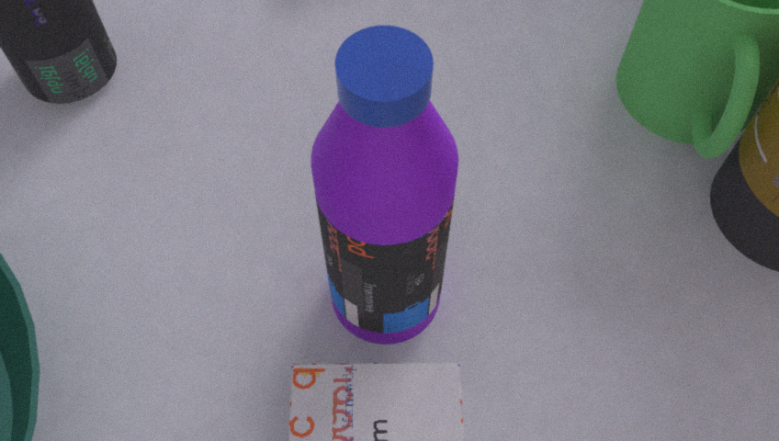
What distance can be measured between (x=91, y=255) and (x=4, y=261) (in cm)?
5.5

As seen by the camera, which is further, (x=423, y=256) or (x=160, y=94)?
(x=160, y=94)

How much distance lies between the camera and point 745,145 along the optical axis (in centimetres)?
37.8

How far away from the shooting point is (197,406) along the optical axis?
0.36 metres

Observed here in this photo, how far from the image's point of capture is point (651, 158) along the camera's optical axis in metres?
0.43

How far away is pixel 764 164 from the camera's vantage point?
1.182ft

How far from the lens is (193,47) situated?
1.541 ft

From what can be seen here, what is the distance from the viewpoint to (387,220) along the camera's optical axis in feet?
0.91

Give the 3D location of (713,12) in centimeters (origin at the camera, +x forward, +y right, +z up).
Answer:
(35.9, 14.5, 9.3)

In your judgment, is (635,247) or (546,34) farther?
(546,34)

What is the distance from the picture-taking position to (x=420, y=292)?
0.34 meters

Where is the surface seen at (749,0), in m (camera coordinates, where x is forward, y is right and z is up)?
(0.432, 0.194, 0.119)

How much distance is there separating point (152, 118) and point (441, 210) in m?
0.22

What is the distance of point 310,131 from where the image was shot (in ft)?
1.44

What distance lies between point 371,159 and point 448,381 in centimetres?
12.7

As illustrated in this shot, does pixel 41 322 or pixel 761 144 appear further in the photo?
pixel 41 322

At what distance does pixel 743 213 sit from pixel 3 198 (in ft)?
1.23
